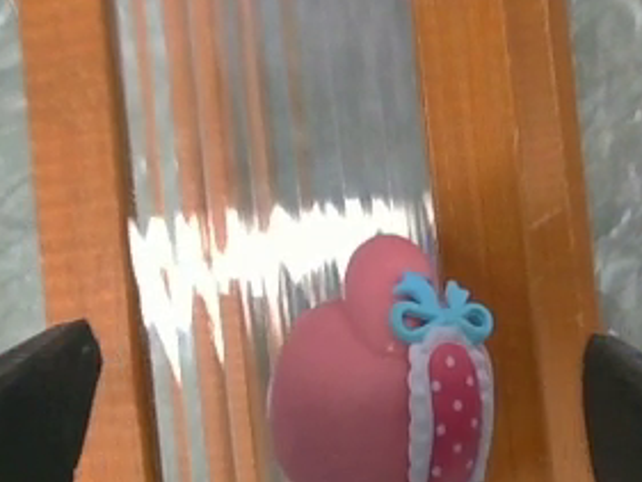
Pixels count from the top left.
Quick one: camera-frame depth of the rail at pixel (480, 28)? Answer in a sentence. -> Relative to the camera, the rail at pixel (480, 28) sits at a depth of 7.5 inches.
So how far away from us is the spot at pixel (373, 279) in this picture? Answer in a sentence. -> The distance between the lens and the spot at pixel (373, 279) is 6.4 inches.
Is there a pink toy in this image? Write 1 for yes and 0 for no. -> 1
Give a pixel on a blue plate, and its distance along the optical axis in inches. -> I can't tell, because I don't see any blue plate.
